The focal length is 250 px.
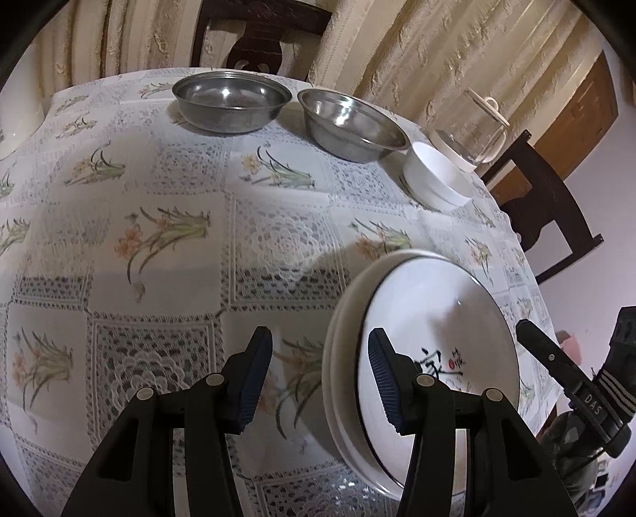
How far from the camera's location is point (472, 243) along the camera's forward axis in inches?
12.65

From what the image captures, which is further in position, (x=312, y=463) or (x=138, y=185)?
(x=138, y=185)

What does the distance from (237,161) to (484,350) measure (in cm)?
29.9

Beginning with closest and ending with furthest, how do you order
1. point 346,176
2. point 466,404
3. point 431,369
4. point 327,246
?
point 466,404 < point 431,369 < point 327,246 < point 346,176

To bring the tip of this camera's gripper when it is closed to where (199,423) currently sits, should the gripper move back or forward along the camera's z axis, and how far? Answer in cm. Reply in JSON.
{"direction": "back", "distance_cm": 7.7}

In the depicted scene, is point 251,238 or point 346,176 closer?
point 251,238

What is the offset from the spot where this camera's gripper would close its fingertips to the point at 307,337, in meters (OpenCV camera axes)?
(-0.007, 0.012, 0.033)

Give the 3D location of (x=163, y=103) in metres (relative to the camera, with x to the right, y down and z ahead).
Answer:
(-0.224, -0.240, 0.239)

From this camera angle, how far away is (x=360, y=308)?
0.143 m

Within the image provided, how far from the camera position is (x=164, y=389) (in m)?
0.112

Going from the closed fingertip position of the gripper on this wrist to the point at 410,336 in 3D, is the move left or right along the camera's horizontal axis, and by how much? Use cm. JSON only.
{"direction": "right", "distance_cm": 6.7}

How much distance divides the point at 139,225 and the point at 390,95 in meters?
0.916

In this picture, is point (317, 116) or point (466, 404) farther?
point (317, 116)

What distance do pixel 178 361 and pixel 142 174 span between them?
0.570ft

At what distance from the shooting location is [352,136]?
0.239m

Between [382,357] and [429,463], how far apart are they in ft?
0.180

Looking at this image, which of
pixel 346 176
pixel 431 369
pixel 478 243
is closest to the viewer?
pixel 431 369

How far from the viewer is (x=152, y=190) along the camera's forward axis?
0.562 ft

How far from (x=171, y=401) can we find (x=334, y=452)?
114mm

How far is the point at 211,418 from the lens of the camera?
57 mm

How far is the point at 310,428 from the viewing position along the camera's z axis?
13.2 centimetres

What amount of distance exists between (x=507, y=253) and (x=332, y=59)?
0.620 metres

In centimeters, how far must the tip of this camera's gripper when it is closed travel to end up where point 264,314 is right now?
4.7

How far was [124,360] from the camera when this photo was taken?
0.355ft

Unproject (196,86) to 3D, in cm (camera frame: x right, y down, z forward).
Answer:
(-15.5, -23.3, 21.8)

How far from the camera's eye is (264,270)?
17.6 cm

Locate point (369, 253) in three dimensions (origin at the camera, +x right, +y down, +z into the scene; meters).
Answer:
(0.046, -0.015, 0.222)
